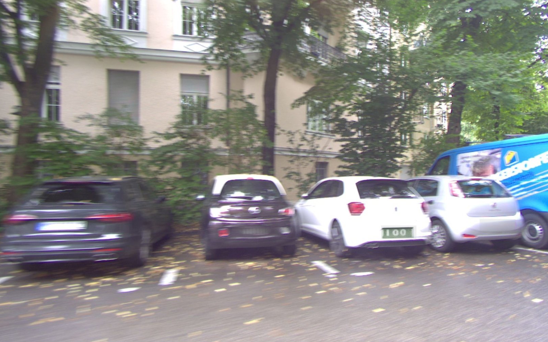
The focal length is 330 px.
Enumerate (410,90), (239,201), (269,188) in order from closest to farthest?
1. (239,201)
2. (269,188)
3. (410,90)

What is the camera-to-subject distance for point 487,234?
6.07m

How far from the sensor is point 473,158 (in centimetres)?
835

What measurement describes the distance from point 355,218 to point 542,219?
13.1 ft

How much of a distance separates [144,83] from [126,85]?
0.79 metres

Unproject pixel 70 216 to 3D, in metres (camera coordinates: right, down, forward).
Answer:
(-2.71, 0.59, 4.56)

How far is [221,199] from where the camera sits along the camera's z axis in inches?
222

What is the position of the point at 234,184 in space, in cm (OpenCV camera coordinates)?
(-67, 23, 575)

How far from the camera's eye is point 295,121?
1589cm

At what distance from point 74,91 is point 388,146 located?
42.3 feet

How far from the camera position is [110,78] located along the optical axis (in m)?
14.8

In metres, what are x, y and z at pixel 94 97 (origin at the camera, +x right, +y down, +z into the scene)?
(-7.68, -3.03, 14.53)

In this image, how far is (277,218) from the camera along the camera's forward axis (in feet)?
19.1

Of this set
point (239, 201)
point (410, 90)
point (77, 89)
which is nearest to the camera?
point (239, 201)

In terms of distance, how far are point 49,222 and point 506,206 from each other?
7.57 metres

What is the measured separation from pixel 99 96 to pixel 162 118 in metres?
2.68

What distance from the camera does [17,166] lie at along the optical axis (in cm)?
876

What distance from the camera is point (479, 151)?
26.7 feet

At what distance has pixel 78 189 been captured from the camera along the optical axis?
15.2ft

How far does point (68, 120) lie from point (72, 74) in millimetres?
1854

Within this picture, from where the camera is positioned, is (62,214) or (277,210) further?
(277,210)

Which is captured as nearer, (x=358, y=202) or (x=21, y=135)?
(x=358, y=202)
